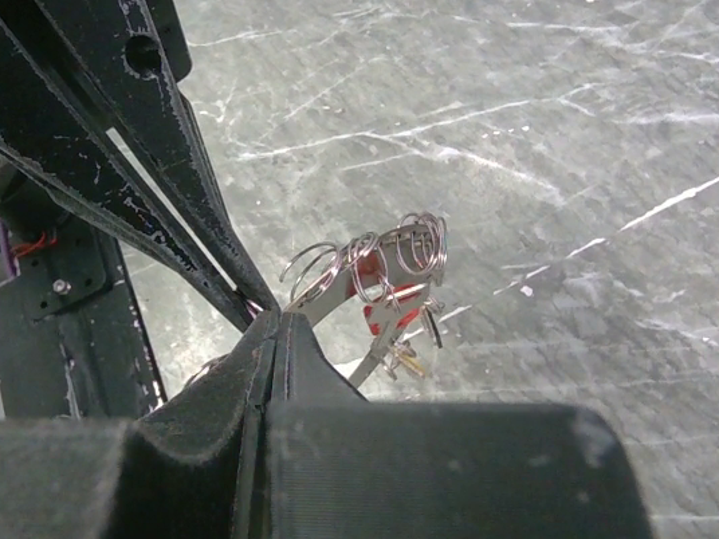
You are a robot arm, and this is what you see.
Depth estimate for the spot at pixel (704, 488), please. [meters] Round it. 0.34 m.
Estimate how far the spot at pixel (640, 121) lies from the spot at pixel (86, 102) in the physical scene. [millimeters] 413 mm.
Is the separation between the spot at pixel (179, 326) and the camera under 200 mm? No.
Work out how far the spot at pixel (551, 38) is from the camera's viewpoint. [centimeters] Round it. 47 cm.
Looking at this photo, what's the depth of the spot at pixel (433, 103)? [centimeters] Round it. 46 cm.
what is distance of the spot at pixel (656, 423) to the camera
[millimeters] 359 mm.
